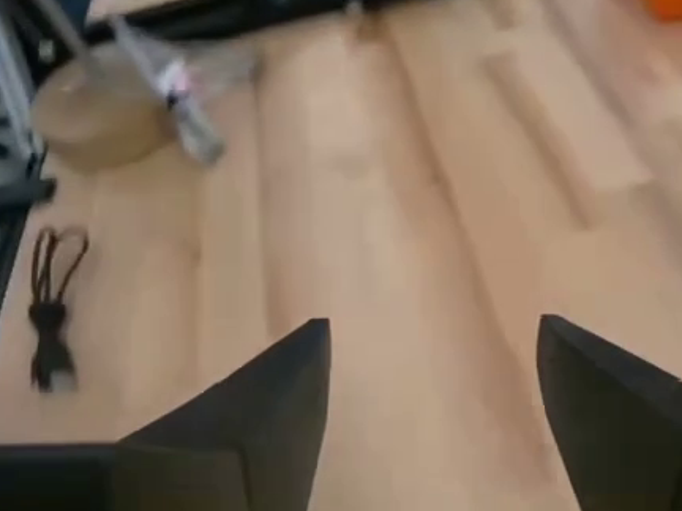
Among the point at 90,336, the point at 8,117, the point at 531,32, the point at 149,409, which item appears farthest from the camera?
the point at 8,117

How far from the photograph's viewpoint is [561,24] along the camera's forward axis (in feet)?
1.453

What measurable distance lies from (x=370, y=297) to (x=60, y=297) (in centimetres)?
21.9

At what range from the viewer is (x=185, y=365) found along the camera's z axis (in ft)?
1.082

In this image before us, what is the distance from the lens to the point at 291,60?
49.5 centimetres

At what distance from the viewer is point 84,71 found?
0.474m

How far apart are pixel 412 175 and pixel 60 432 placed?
0.281 m

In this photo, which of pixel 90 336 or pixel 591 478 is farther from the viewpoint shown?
pixel 90 336

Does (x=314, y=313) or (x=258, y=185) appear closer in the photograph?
(x=314, y=313)

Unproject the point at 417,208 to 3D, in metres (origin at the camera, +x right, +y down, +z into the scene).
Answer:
(0.055, -0.033, 0.359)

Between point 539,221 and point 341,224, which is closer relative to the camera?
point 539,221

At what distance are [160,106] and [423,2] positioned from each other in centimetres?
27.5

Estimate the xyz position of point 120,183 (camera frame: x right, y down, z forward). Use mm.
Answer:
(-182, -60, 444)

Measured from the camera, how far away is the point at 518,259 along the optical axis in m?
0.318

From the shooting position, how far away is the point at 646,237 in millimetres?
306

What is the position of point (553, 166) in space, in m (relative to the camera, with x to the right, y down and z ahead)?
(0.152, -0.064, 0.354)

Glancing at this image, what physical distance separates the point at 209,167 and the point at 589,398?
15.43 inches

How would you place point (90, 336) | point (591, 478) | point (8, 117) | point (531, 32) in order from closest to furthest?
point (591, 478) → point (90, 336) → point (531, 32) → point (8, 117)

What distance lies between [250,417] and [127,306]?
0.331m

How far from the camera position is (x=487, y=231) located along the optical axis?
1.102 feet

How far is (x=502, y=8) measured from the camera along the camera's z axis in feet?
1.557

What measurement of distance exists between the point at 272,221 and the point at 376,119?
12.5 centimetres

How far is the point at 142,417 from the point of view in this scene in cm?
31.6
